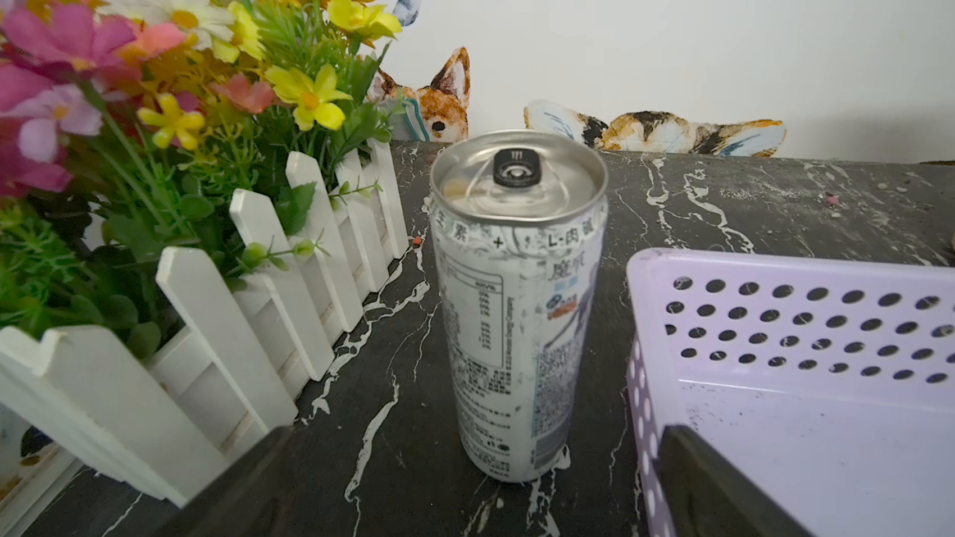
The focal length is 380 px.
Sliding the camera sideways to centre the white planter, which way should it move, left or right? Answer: Left
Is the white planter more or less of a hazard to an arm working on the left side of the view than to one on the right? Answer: More
